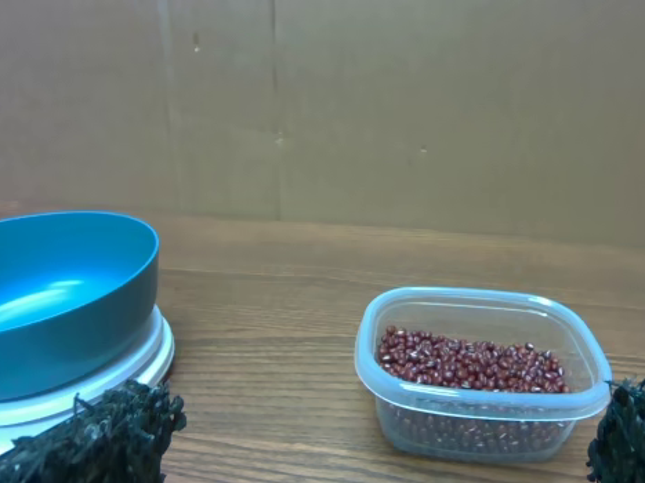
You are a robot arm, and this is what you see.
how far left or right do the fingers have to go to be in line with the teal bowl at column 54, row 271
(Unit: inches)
10.9in left
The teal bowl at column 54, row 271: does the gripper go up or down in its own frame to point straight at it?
down
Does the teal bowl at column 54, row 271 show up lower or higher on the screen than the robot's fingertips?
higher
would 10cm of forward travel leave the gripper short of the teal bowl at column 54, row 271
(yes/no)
yes
